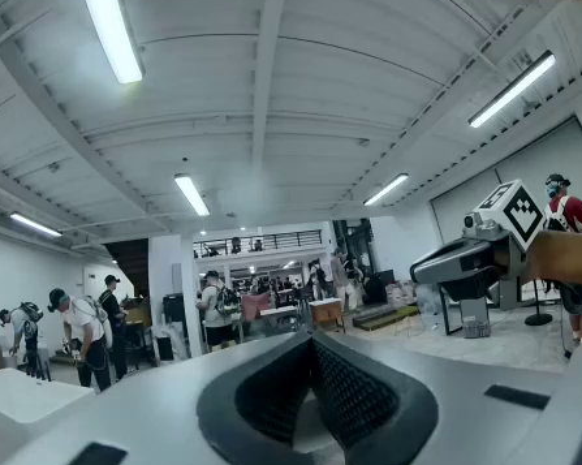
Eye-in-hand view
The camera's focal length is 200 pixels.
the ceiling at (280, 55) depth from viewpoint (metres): 1.2
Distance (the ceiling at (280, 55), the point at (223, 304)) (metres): 3.3
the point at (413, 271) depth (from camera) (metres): 0.2
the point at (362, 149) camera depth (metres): 2.5
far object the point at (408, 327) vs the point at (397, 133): point at (408, 327)
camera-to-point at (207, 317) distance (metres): 3.1
